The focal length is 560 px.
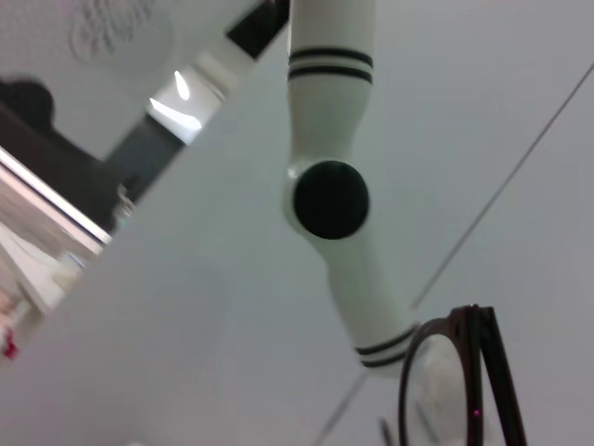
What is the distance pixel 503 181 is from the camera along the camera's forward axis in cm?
80.0

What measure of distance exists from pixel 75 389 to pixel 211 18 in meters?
0.573

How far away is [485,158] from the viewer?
0.804 m

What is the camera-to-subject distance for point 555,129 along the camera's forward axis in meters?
0.811

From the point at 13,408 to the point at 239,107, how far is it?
0.496m

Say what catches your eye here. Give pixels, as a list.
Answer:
- white robot column (333, 200)

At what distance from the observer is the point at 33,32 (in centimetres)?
69.6

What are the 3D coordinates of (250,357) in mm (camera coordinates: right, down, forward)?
(-71, 176, 750)

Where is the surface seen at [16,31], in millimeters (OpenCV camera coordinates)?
(-344, -233, 680)

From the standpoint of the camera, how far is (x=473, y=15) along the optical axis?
32.74 inches

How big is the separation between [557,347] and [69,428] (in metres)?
0.656

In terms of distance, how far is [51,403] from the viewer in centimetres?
72.7

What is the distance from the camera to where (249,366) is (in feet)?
2.454

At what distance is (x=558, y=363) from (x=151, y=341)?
0.550 meters

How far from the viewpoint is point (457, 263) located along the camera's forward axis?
78.3 cm
